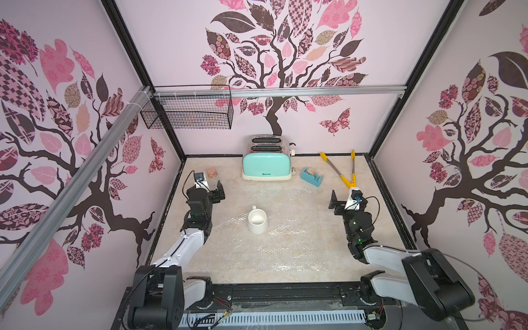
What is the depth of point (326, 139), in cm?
120.5
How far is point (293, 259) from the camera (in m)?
0.844
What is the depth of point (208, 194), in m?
0.661
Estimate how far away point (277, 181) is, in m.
1.103
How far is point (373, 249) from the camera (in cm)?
61.2
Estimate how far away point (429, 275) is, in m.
0.441
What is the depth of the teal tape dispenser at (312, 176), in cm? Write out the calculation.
Edge pixels: (302, 171), (322, 182)
Real span ~ 11.8 cm
Apparent span = sqrt((322 - 302)**2 + (182 - 171)**2) = 23 px
Focal length ~ 200 px
Depth = focal length * real span / apparent span = 200 * 11.8 / 23 = 102.6 cm
